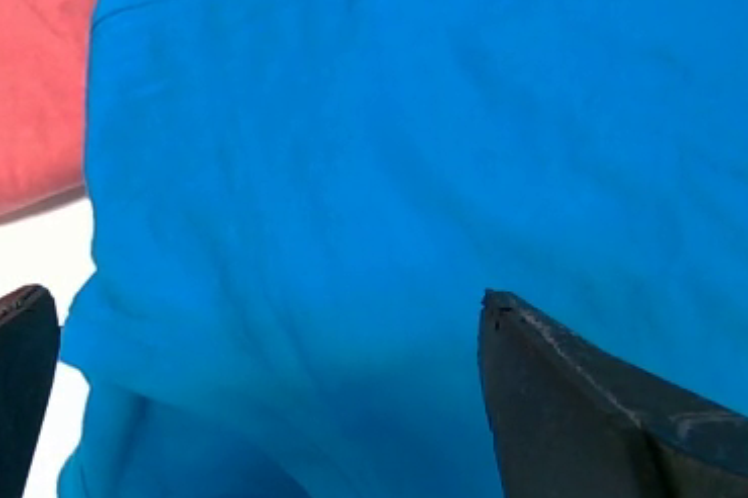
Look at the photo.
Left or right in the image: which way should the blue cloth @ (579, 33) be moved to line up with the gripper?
left
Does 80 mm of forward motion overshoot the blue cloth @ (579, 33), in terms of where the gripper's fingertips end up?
no
